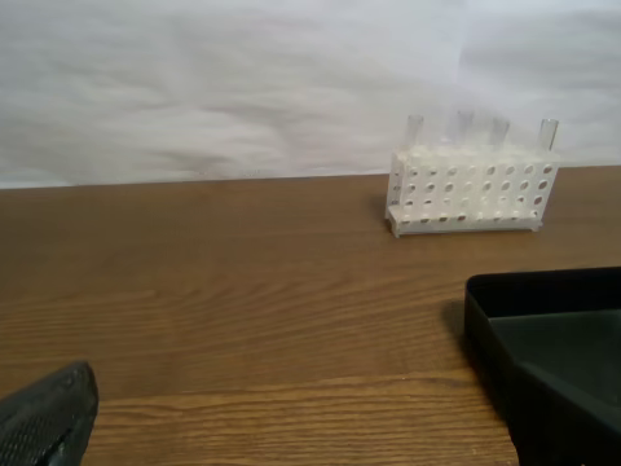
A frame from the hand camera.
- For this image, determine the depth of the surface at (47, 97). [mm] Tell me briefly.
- About 534mm.
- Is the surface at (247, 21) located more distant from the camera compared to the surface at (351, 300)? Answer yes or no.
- yes
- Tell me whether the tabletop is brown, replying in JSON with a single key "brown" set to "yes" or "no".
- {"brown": "yes"}
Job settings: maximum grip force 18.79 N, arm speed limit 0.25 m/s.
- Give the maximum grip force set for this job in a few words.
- 18.79 N
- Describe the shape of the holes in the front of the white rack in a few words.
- Small and round
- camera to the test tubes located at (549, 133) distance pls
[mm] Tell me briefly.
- About 650mm from the camera.
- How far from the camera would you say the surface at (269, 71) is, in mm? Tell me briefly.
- It's about 555mm away.
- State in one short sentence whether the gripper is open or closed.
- The gripper is open.
